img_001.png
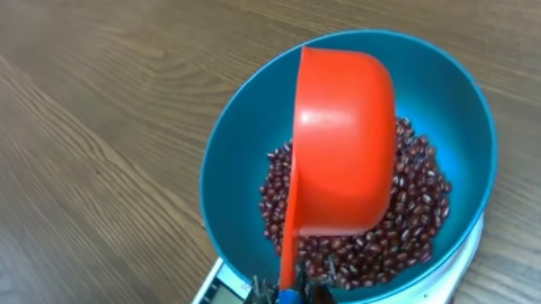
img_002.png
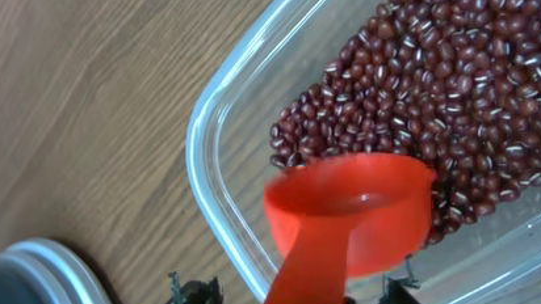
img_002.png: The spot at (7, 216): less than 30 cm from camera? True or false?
false

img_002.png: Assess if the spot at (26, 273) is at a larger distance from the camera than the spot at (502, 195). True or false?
true

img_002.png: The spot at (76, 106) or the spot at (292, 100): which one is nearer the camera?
the spot at (292, 100)

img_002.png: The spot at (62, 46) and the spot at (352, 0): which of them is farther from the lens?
the spot at (62, 46)

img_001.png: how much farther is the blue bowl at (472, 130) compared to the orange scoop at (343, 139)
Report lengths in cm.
11.8 cm

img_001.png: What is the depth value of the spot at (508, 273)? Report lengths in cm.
25.9 cm

